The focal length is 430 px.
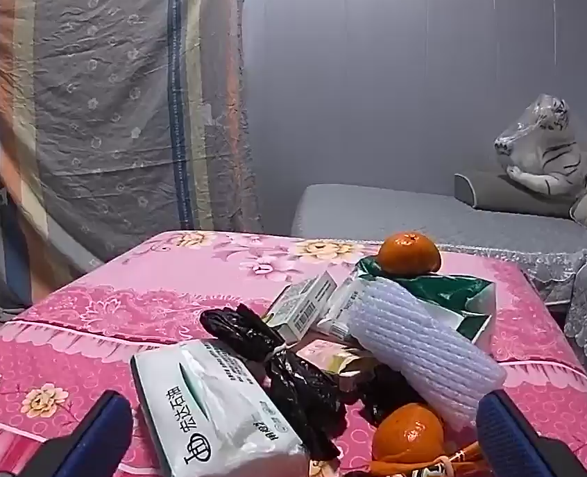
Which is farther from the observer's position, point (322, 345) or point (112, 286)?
point (112, 286)

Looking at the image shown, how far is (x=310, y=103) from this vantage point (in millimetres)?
2049

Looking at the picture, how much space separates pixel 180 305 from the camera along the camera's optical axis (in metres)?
0.538

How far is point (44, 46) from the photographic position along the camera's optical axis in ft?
4.795

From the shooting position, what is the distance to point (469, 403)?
0.274m

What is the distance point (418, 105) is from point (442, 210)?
2.009ft

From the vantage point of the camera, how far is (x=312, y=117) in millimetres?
2069

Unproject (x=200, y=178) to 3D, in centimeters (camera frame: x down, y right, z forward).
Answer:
(-23.3, -35.8, 161.7)

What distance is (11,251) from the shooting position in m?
1.684

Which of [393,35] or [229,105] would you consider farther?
[393,35]

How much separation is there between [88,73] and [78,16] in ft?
0.875

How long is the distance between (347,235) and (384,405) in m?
0.994

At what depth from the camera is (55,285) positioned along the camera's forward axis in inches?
67.42

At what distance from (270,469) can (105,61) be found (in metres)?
1.696

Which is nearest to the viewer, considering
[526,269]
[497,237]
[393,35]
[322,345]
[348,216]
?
[322,345]

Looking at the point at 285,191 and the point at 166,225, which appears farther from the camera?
the point at 285,191

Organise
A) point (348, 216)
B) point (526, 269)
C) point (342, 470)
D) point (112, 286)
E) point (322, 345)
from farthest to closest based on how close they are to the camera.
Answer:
point (348, 216)
point (526, 269)
point (112, 286)
point (322, 345)
point (342, 470)

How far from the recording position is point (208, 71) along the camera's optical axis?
4.985 feet

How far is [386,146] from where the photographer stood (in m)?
2.095

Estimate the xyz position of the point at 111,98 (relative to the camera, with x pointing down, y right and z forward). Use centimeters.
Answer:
(-56.5, -72.4, 153.1)

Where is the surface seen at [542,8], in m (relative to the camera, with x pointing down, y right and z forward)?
(-1.321, 1.367, 1.835)

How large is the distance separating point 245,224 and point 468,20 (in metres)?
1.551

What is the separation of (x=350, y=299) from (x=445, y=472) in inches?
9.39
